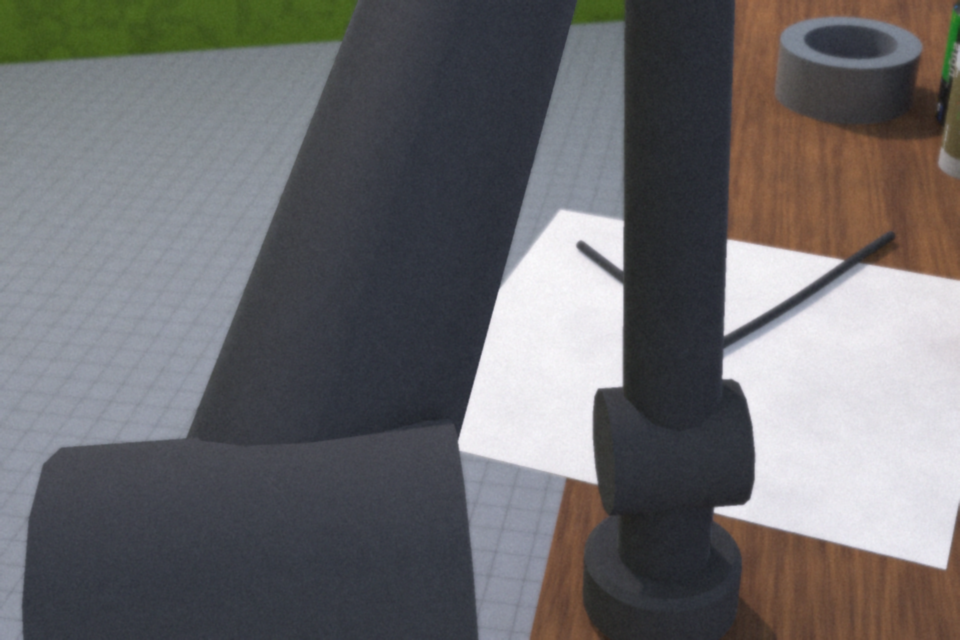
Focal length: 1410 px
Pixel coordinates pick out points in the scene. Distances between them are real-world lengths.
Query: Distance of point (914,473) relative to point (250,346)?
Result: about 60.4 centimetres
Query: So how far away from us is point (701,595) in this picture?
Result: about 63.5 centimetres
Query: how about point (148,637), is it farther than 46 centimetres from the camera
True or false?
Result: false
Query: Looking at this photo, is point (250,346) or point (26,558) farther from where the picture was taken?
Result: point (250,346)
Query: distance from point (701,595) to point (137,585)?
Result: about 47.6 centimetres
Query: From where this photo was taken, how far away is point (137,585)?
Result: about 19.1 centimetres
